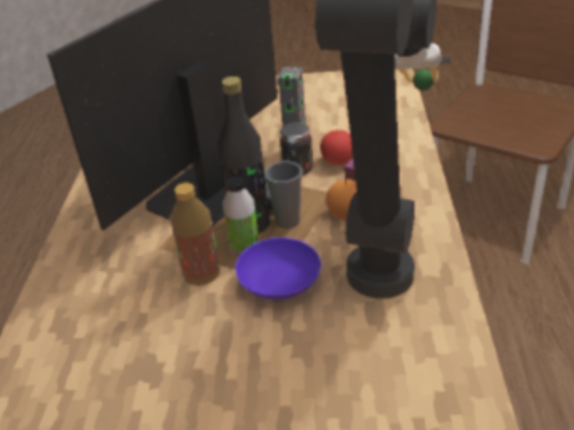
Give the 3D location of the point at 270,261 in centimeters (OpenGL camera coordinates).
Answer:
(-3.1, -8.2, -116.2)

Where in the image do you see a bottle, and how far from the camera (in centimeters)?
[240, 216], 112.9 centimeters

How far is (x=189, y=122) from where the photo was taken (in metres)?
1.22

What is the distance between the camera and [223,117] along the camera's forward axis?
4.331 ft

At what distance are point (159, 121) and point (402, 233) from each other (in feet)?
1.56

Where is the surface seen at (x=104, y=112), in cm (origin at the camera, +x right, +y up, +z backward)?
(-29.7, 16.6, -105.1)

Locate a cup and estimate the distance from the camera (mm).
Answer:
(285, 193), 1183 mm

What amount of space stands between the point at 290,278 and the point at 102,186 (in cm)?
35.5

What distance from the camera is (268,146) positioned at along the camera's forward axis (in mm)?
1482

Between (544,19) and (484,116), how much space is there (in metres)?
0.38

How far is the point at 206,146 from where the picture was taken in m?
1.26

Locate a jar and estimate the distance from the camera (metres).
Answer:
(297, 146), 1.326 metres

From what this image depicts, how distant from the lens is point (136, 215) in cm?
131.4

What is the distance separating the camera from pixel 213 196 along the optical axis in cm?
132.6

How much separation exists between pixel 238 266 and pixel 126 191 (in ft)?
0.79

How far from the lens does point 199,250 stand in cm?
109.0

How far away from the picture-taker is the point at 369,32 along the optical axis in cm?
72.3
